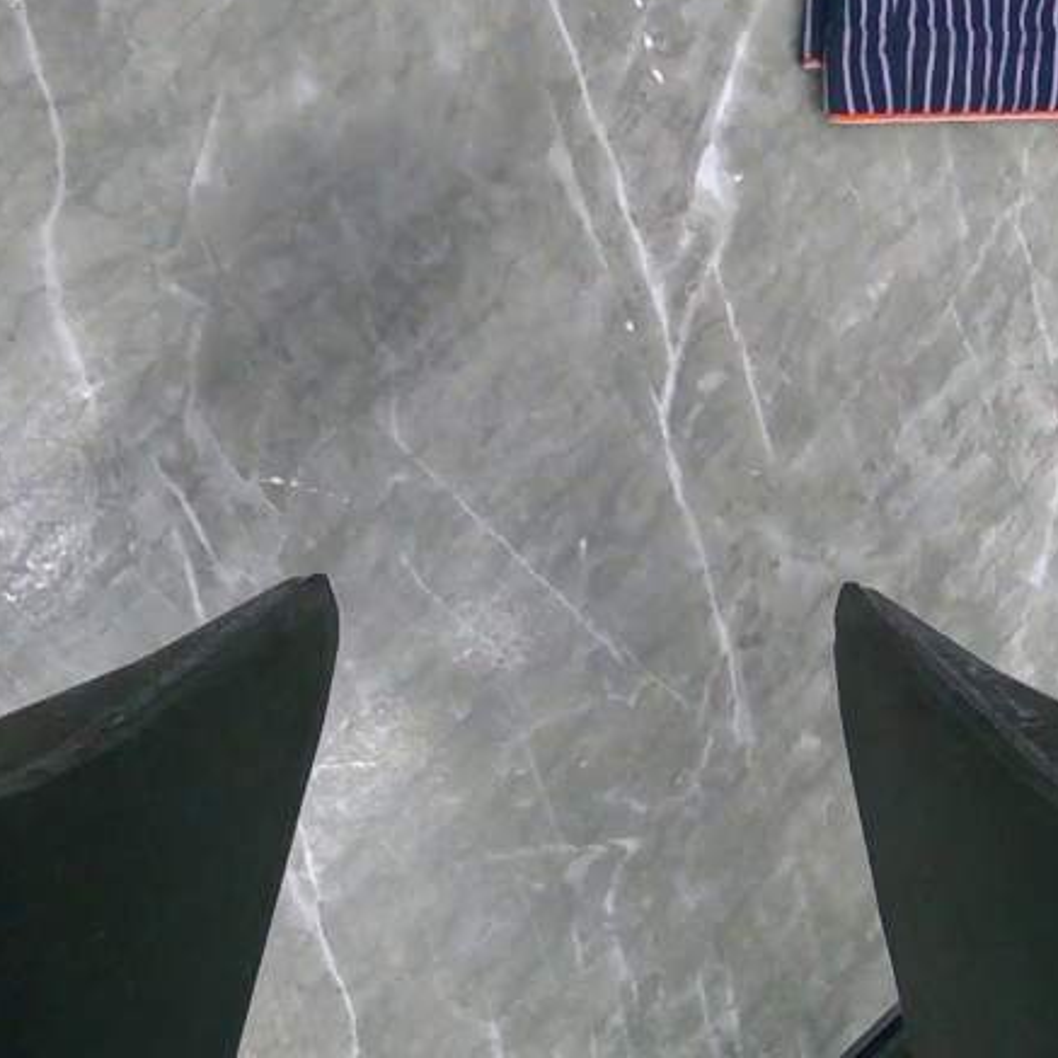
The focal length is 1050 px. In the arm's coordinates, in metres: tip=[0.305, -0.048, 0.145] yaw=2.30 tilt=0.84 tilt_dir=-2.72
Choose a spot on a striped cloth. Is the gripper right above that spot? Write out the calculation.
Striped cloth: pixel (1001, 6)
Going straight down, the gripper lands at: (438, 498)
Gap right in the image: about 0.158 m
Gap up in the image: about 0.141 m
Image right, in the arm's axes = (cos(yaw), sin(yaw)) = (cos(2.30), sin(2.30)) = (-0.666, 0.746)
Image up, in the arm's axes = (-sin(yaw), cos(yaw)) = (-0.746, -0.666)
Move = gap right * image right + gap up * image up = 0.158 * (-0.666, 0.746) + 0.141 * (-0.746, -0.666) = (-0.210, 0.024) m
New position = tip + move = (0.305, -0.048) + (-0.210, 0.024) = (0.095, -0.024) m
Distance to move = sqrt((-0.210)^2 + 0.024^2) = 0.211 m
Lined up (within 0.02 m)? 0.211 >= 0.02, so no
